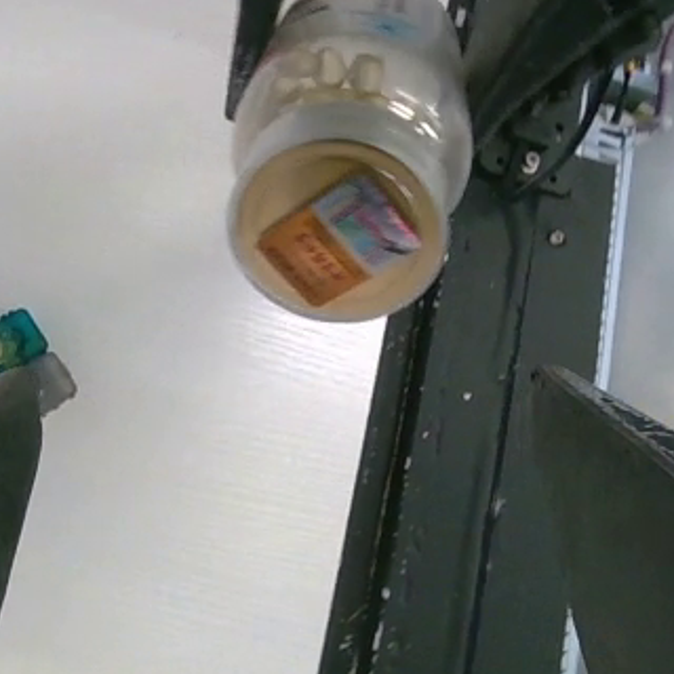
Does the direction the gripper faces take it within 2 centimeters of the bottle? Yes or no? No
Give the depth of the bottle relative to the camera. 14 centimeters.
